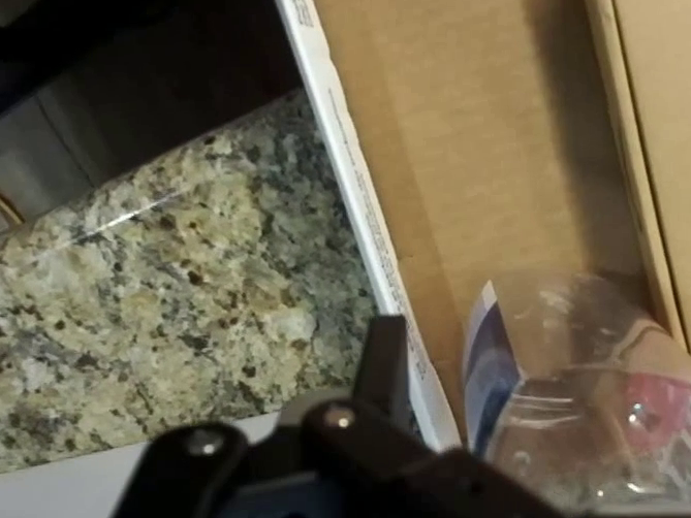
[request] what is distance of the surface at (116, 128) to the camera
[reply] 120.2 cm
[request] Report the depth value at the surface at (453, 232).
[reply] 29.5 cm
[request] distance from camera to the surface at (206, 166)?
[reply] 30.4 cm
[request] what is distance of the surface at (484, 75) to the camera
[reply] 28.2 cm
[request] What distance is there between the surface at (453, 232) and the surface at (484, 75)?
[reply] 6.1 cm
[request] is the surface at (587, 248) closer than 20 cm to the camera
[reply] no
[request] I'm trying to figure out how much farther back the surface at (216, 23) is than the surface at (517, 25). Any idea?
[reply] 87.8 cm
